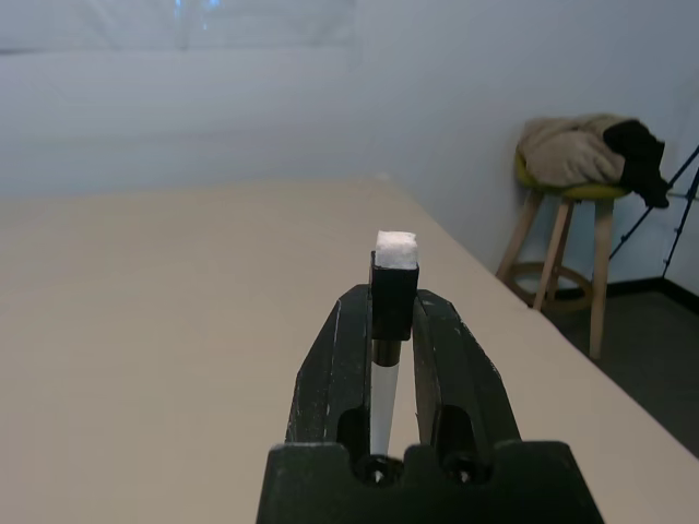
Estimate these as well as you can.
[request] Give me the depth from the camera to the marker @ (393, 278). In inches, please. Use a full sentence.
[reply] The marker @ (393, 278) sits 5.0 inches from the camera.
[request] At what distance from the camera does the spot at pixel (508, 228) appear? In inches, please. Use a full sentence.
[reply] The distance from the camera to the spot at pixel (508, 228) is 67.1 inches.
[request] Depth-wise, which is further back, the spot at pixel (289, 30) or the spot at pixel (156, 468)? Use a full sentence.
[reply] Between the spot at pixel (289, 30) and the spot at pixel (156, 468), the object deeper in the scene is the spot at pixel (289, 30).
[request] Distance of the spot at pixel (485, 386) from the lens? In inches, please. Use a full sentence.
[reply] The spot at pixel (485, 386) is at a depth of 3.4 inches.
